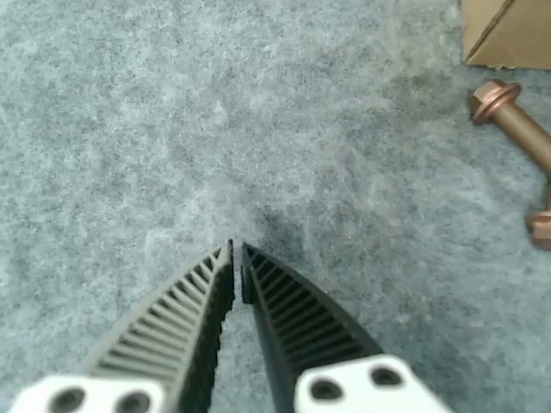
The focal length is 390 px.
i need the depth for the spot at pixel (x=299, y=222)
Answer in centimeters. About 14.2 cm
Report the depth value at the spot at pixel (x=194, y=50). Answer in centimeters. About 15.7 cm
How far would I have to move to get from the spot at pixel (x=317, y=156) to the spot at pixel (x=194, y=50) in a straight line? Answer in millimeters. About 67 mm
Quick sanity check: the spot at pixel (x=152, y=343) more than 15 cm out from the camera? No
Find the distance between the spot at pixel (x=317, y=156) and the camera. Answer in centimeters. About 14.6 cm
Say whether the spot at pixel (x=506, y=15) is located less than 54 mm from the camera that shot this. No
